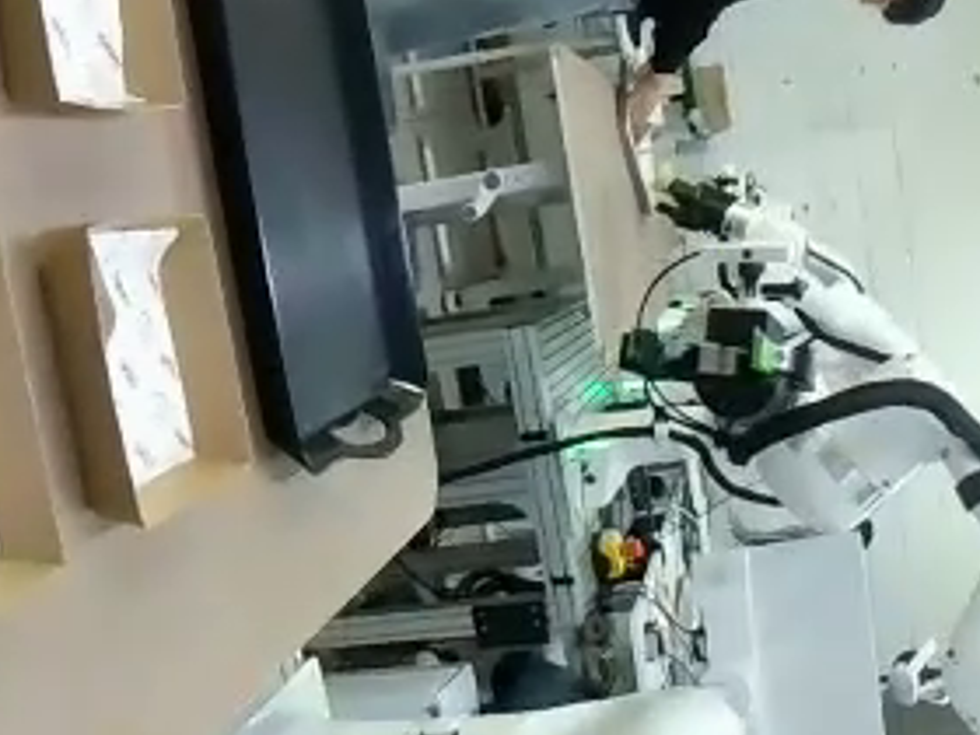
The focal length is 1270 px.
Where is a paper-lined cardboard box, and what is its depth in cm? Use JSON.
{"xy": [173, 421], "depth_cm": 67.4}
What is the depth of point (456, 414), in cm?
249.8
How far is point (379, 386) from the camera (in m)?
0.99
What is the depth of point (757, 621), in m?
2.60
